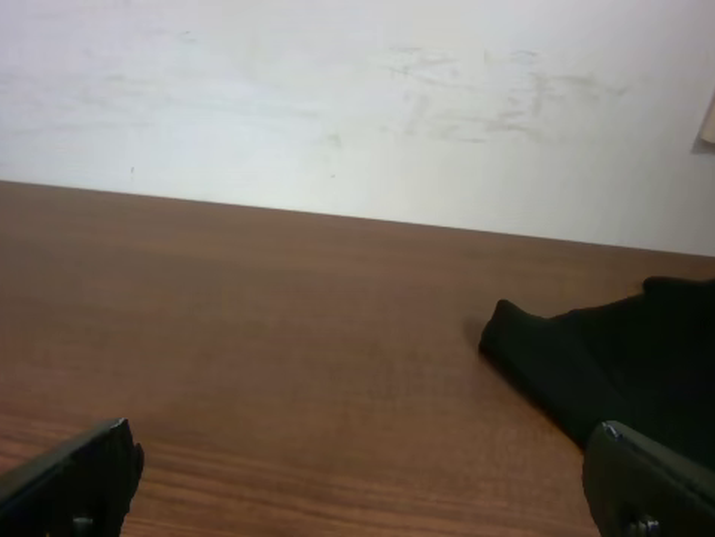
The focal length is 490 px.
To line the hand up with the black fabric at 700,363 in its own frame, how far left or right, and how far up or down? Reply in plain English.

The sideways and vertical offset from the gripper's axis to the black fabric at 700,363 is 28.8 cm right and 17.3 cm down.

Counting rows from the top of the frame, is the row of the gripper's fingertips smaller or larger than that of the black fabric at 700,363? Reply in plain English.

The row number is larger for the gripper's fingertips.

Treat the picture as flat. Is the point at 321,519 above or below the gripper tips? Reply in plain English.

The point at 321,519 appears below the gripper tips in the picture.

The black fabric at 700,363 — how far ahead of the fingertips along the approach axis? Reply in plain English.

Moving straight along its axis, the tool tip reaches the level of the black fabric at 700,363 after 26.8 cm.

